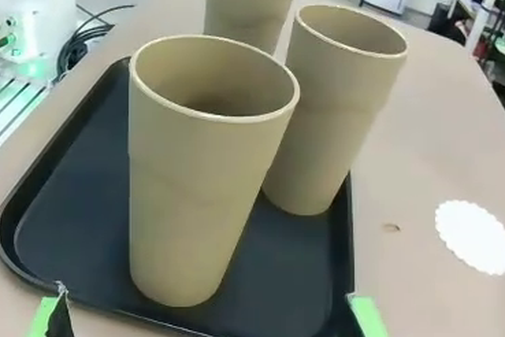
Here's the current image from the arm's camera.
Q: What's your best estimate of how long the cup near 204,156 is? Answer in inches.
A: 6.4
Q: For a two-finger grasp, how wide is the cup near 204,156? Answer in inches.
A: 2.8
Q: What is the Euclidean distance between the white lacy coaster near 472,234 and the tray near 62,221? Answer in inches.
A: 14.8
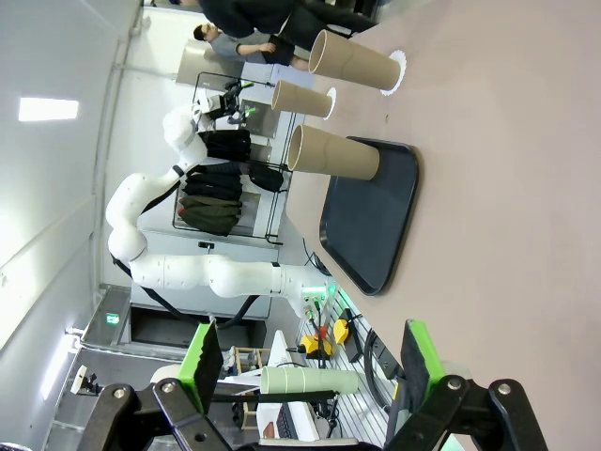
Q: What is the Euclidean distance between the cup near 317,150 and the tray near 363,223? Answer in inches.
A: 6.7
